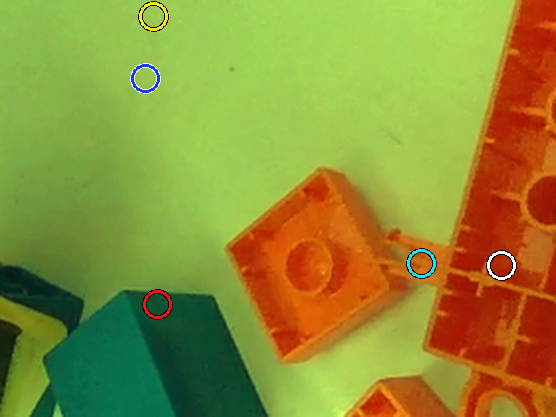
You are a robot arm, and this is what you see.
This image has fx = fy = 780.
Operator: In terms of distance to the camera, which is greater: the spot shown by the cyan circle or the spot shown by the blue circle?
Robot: spot shown by the blue circle
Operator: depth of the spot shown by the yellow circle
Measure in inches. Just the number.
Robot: 8.8
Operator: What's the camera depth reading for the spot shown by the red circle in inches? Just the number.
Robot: 7.1
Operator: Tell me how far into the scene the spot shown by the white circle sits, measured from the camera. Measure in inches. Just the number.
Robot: 5.4
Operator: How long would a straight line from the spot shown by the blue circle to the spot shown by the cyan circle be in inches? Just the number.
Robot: 4.4
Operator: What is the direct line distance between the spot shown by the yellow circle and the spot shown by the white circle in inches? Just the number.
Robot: 5.1
